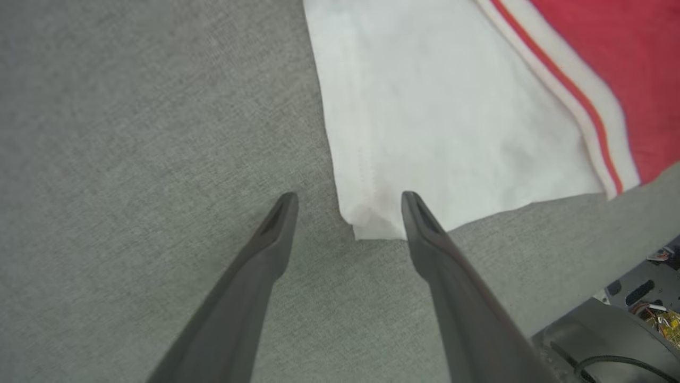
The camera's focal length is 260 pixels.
Question: What is the distance between point (146, 236) and point (229, 316), measured point to point? [inches]
Answer: 3.4 inches

Question: Depth comparison between point (229, 316) and point (342, 354): which is farther?
Answer: point (342, 354)

Question: How far is point (367, 216) from where the picture was taken? [inches]
Answer: 5.0 inches

Question: How far does point (146, 236) lie from the point of view of this shot? [inches]
Answer: 4.7 inches

